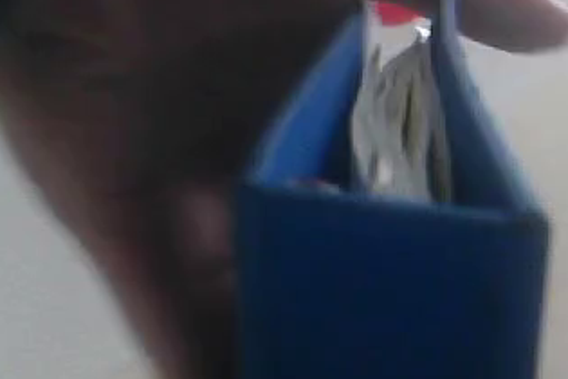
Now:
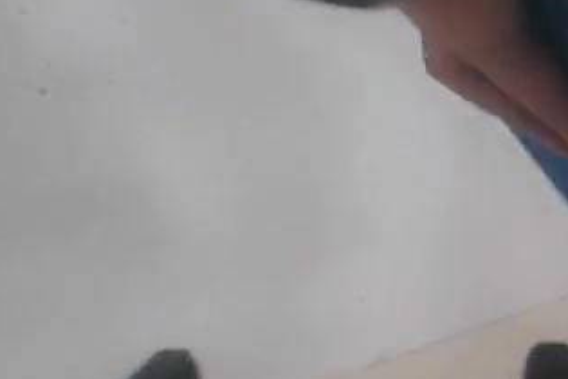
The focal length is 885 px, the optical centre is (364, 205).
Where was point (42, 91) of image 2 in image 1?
out of view
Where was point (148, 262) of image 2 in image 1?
out of view
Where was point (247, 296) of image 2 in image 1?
[12, 274]
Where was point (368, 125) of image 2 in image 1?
hidden
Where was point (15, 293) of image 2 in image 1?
out of view
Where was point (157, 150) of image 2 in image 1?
out of view
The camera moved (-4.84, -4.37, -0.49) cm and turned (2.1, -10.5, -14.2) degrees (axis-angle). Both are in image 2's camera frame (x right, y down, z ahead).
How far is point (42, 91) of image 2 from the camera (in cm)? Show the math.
Same point in image 1: out of view, so can't triangulate
Estimated depth ~ 51.6 cm
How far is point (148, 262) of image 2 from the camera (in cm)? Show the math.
Same point in image 1: out of view, so can't triangulate
Estimated depth ~ 59.8 cm
